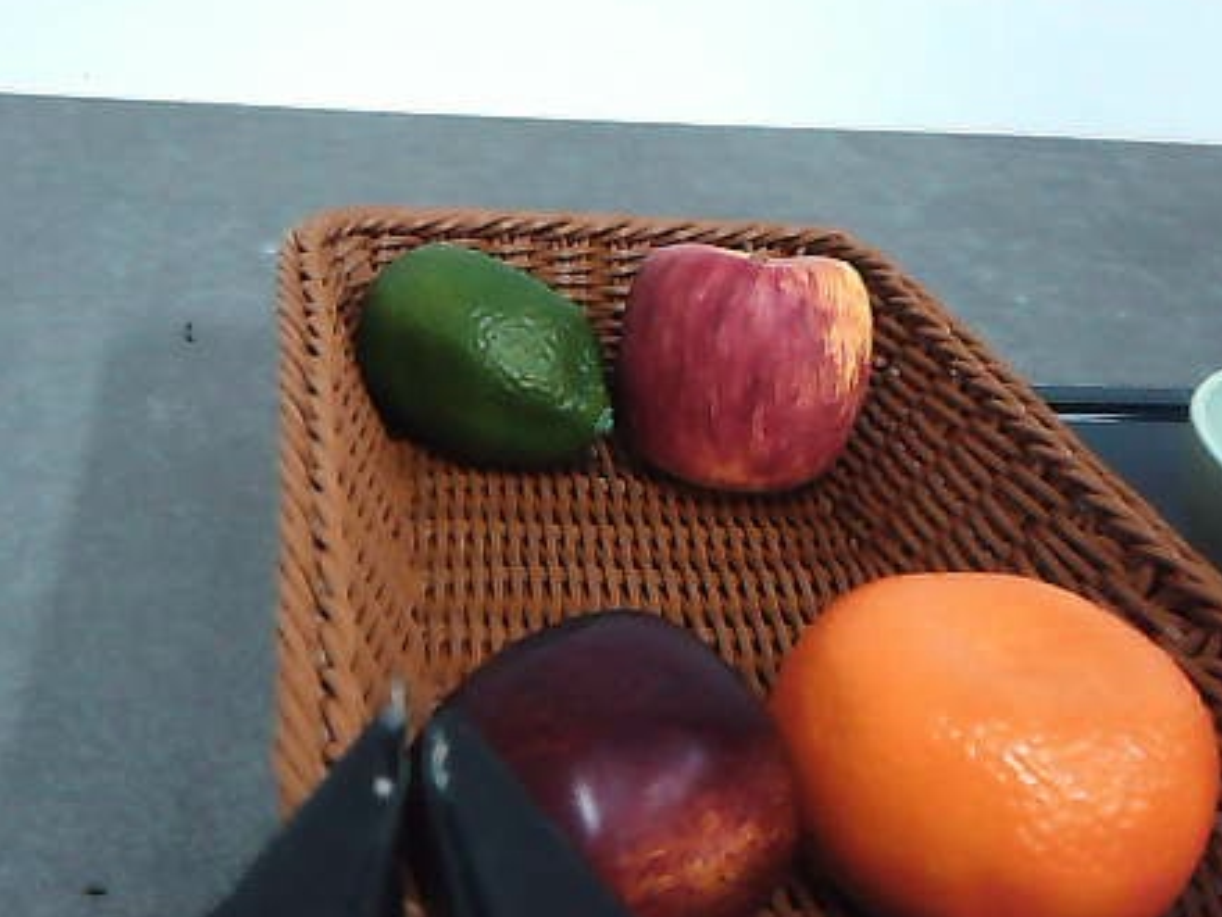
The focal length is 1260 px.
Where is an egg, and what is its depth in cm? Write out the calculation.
Pixel: (629, 768)
Edges: (543, 631), (769, 890)
Size in pixels = √((769 - 543)² + (890 - 631)²) = 344 px
True size ≈ 5.7 cm
Depth = focal length × true size / size in pixels = 1260 × 5.7 / 344 = 20.9 cm
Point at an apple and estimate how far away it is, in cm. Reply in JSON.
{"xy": [745, 365], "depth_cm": 33.8}
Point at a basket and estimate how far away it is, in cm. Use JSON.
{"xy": [340, 482], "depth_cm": 27.3}
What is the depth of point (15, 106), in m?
0.69
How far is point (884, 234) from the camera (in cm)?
61.5
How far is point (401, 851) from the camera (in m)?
0.11
